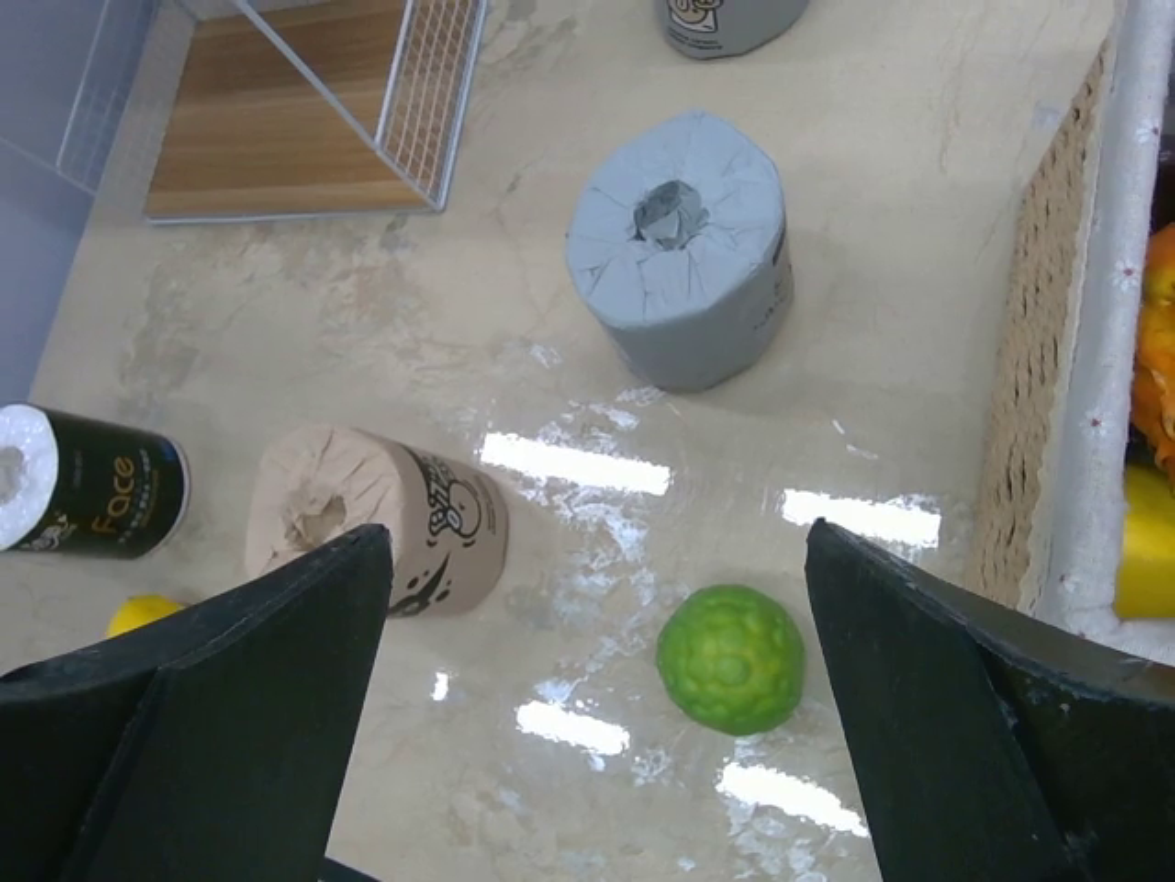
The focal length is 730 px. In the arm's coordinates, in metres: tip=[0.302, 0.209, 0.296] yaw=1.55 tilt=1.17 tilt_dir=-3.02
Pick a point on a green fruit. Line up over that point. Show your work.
Green fruit: pixel (731, 644)
Going straight down, the gripper lands at: (750, 605)
Offset right in the picture ≈ -0.009 m
Offset up in the picture ≈ -0.019 m
Picture right, in the arm's axes = (cos(yaw), sin(yaw)) = (cos(1.55), sin(1.55)) = (0.021, 1.000)
Picture up, in the arm's axes = (-sin(yaw), cos(yaw)) = (-1.000, 0.021)
Move = offset right * picture right + offset up * picture up = -0.009 * (0.021, 1.000) + (-0.019) * (-1.000, 0.021) = (0.019, -0.009) m
Goal = tip + move = (0.302, 0.209) + (0.019, -0.009) = (0.321, 0.200) m
Distance to move = sqrt(0.019^2 + (-0.009)^2) = 0.021 m
Lined up already (within 0.02 m)? 0.021 >= 0.02, so no
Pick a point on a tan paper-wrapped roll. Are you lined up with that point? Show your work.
Tan paper-wrapped roll: pixel (327, 478)
Going straight down, the gripper lands at: (750, 605)
Offset right in the picture ≈ -0.204 m
Offset up in the picture ≈ 0.065 m
Picture right, in the arm's axes = (cos(yaw), sin(yaw)) = (cos(1.55), sin(1.55)) = (0.021, 1.000)
Picture up, in the arm's axes = (-sin(yaw), cos(yaw)) = (-1.000, 0.021)
Move = offset right * picture right + offset up * picture up = -0.204 * (0.021, 1.000) + 0.065 * (-1.000, 0.021) = (-0.069, -0.203) m
Goal = tip + move = (0.302, 0.209) + (-0.069, -0.203) = (0.233, 0.006) m
Distance to move = sqrt((-0.069)^2 + (-0.203)^2) = 0.214 m
Lined up (within 0.02 m)? 0.214 >= 0.02, so no
